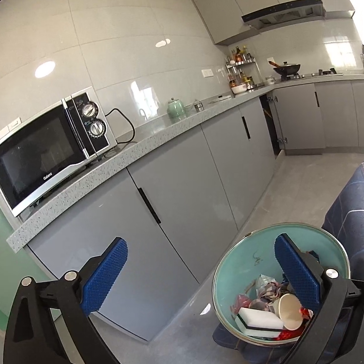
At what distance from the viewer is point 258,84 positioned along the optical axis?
187.5 centimetres

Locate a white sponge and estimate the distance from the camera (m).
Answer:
(260, 320), 0.170 m

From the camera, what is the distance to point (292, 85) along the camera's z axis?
127.8cm

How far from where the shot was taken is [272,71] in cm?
170.6

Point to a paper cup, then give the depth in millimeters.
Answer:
(290, 313), 189 millimeters

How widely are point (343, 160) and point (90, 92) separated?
6.324 feet

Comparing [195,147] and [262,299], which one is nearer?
[262,299]

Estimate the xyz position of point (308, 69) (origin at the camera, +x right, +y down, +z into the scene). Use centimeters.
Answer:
(138.5, -130.6, 139.5)

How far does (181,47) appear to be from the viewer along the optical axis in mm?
1389

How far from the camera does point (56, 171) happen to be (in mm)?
496

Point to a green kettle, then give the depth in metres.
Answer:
[176, 107], 1.261 metres

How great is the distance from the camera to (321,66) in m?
1.265

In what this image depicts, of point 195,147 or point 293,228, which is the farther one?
point 195,147

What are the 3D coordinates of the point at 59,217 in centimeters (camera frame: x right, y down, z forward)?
(-32.9, 9.0, 40.0)

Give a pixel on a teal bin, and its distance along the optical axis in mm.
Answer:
[240,264], 307 mm

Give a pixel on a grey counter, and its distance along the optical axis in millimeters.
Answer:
(148, 140), 568 millimeters

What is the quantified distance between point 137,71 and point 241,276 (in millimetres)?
1373

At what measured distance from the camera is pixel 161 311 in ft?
2.083

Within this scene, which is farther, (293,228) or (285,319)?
(293,228)

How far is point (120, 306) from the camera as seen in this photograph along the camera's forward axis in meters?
0.511

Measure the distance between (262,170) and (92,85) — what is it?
1.301 metres

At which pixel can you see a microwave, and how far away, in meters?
[46, 151], 0.463 meters

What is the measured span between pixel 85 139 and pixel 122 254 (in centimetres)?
57.1
